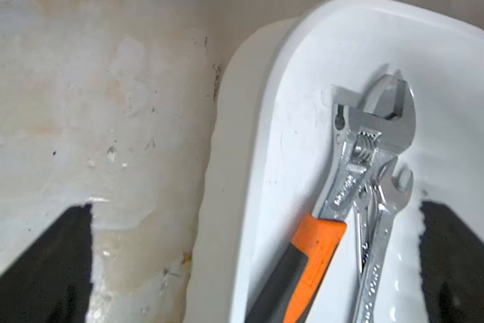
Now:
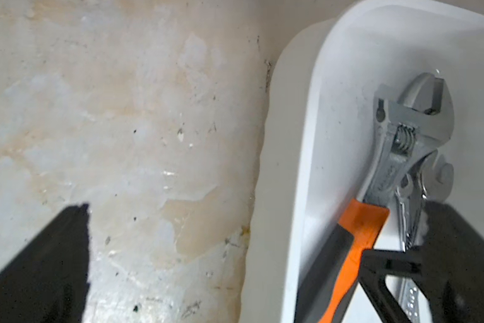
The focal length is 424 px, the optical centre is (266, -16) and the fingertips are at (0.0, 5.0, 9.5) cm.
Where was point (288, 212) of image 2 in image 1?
[236, 233]
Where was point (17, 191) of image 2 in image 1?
out of view
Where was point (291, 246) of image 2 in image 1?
[239, 270]
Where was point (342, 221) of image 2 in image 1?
[295, 239]
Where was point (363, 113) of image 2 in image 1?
[320, 120]
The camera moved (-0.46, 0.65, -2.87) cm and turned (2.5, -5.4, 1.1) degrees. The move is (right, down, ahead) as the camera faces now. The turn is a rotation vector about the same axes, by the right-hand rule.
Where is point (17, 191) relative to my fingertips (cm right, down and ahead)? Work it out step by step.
In image 1: out of view, so can't triangulate
Depth by eye: about 18.3 cm
Right of the camera: about -10.7 cm
Down from the camera: about 8.3 cm
Offset = (right, down, depth) - fingertips = (-10.7, 8.3, 18.3) - (0.0, 5.0, 9.5) = (-10.7, 3.3, 8.8) cm
Would the fingertips close on that exact spot? no
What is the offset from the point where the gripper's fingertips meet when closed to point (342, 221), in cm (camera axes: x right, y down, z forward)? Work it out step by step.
In image 1: (295, 239)
Lens distortion: small
With the camera's turn undone = (295, 239) rotated by (-2.5, 5.4, -1.1) degrees = (342, 267)
Disparity in y = 267 - 221 = 46 px
Pixels from centre = 267 - (-16) = 283 px
Depth = (focal length * move down - pixels from centre * move ahead) / disparity = (424 * 0.65 - 283 * (-2.87)) / 46 = (275.6 - (-812.21)) / 46 = 1087.81 / 46 = 23.6 cm
Right of the camera: about 4.3 cm
Down from the camera: about 12.3 cm
Offset = (right, down, depth) - fingertips = (4.3, 12.3, 23.6) - (0.0, 5.0, 9.5) = (4.3, 7.3, 14.1) cm
Would the fingertips close on that exact spot? no
